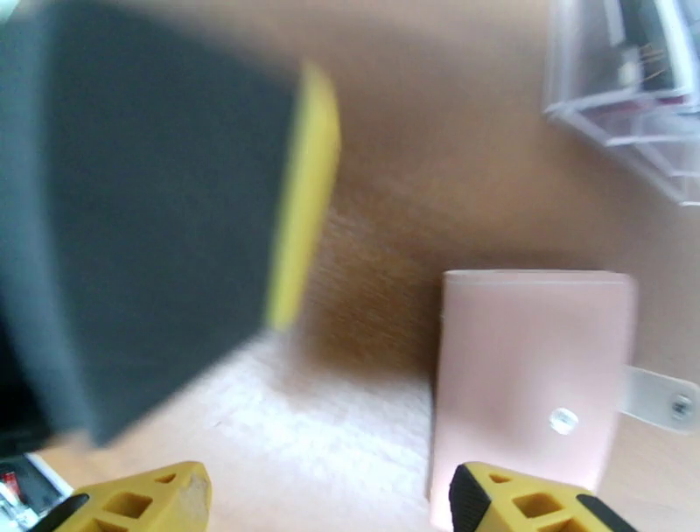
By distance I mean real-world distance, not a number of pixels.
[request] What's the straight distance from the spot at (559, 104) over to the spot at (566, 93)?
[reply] about 0.9 cm
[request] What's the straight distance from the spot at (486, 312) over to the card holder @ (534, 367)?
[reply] about 2.7 cm
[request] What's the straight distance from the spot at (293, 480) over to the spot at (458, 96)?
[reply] about 17.9 cm
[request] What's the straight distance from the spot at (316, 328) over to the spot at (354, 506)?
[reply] about 8.7 cm
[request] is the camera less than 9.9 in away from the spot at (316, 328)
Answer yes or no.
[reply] yes
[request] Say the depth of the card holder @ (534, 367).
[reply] about 11.8 cm
